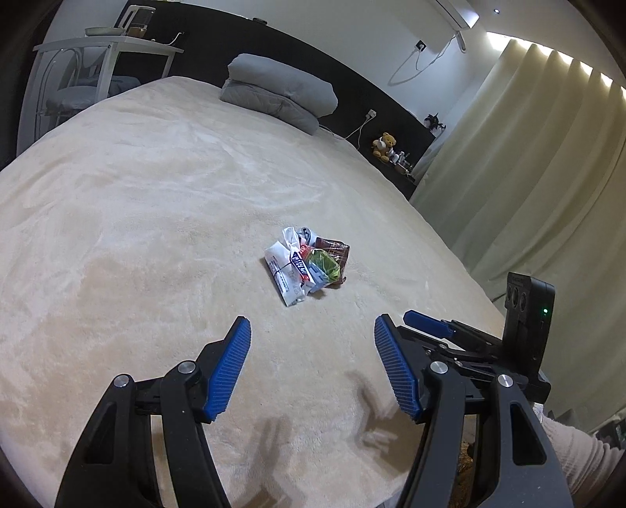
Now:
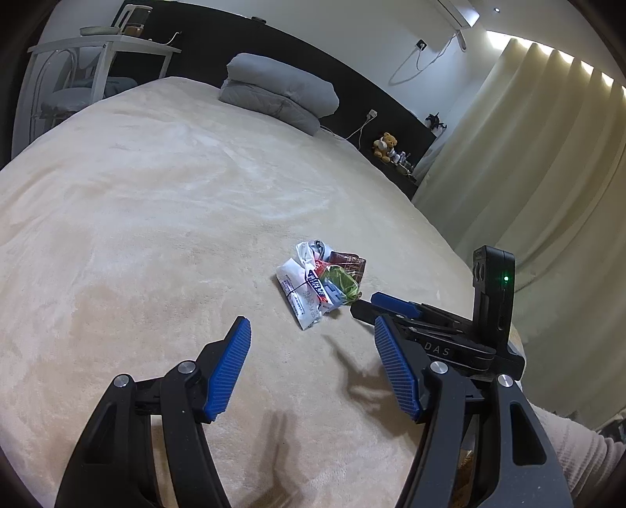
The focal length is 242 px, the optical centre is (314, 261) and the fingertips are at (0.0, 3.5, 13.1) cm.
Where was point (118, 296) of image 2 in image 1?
[123, 267]
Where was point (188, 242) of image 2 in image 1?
[187, 226]
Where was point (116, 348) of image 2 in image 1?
[117, 310]
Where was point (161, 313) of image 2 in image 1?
[159, 283]
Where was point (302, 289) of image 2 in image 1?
[287, 269]
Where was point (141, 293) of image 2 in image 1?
[142, 265]
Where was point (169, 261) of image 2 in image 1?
[169, 241]
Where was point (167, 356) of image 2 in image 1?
[162, 318]
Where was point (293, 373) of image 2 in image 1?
[275, 342]
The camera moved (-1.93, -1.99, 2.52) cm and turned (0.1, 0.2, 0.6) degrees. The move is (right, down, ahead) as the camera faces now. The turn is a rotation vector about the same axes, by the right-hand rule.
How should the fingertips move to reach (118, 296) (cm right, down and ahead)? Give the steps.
Same point in image 1: (123, 267)
Lens distortion: too large to triangulate
Depth ≈ 14.2 cm
Right of the camera ≈ -15.4 cm
Down from the camera ≈ 2.8 cm
From the fingertips = (right, down, depth) − fingertips = (-15.4, 2.8, 14.2) − (0.0, 3.5, 13.1) = (-15.4, -0.7, 1.1) cm
Between the fingers? no
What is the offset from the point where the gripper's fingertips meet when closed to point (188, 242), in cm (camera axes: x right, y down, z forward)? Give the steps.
Same point in image 1: (187, 226)
Lens distortion: too large to triangulate
Depth ≈ 23.6 cm
Right of the camera ≈ -13.6 cm
Down from the camera ≈ -2.1 cm
From the fingertips = (right, down, depth) − fingertips = (-13.6, -2.1, 23.6) − (0.0, 3.5, 13.1) = (-13.6, -5.6, 10.5) cm
Between the fingers? no
